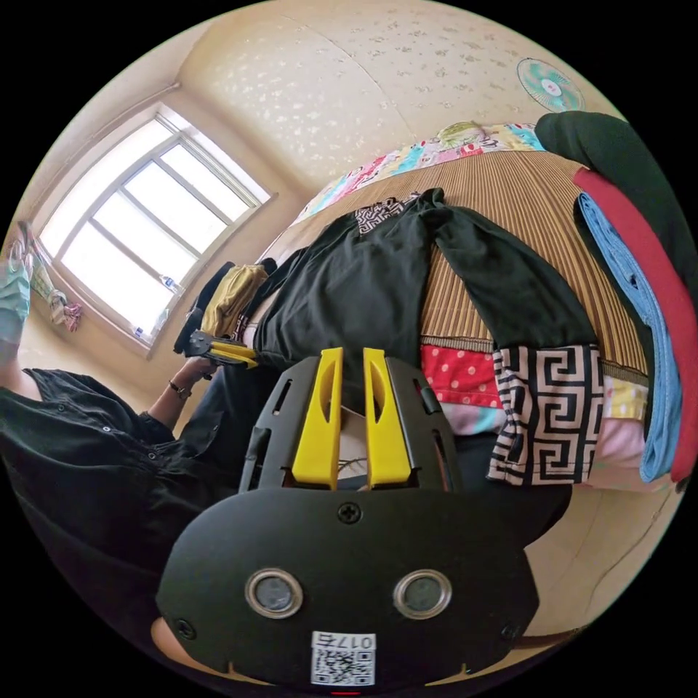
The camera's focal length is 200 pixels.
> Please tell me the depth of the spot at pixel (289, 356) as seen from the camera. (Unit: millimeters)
About 434 millimeters from the camera.
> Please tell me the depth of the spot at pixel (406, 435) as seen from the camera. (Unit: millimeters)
About 70 millimeters from the camera.
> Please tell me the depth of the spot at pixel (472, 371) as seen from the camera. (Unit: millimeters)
About 195 millimeters from the camera.
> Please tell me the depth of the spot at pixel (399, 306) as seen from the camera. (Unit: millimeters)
About 281 millimeters from the camera.
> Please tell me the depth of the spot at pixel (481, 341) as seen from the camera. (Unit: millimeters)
About 194 millimeters from the camera.
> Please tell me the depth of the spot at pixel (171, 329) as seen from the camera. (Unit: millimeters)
About 1346 millimeters from the camera.
